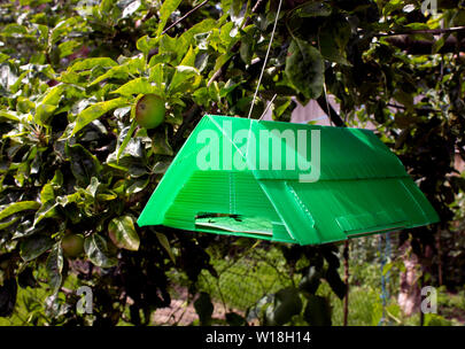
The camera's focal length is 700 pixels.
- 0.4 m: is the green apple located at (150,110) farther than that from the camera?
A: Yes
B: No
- A
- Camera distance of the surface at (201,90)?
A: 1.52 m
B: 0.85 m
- B
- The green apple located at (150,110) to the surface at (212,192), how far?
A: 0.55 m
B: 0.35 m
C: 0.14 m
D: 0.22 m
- C
